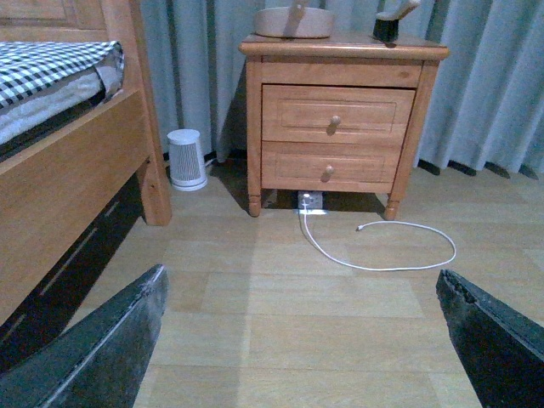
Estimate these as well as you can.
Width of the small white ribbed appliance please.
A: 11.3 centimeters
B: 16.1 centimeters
A
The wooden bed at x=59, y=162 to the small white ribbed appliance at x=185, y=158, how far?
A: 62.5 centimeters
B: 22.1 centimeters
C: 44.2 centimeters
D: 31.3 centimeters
A
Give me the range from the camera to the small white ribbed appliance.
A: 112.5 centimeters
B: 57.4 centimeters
A
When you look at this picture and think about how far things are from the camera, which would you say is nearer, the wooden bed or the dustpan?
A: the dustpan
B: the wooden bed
B
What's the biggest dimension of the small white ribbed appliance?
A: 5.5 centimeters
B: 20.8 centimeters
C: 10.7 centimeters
B
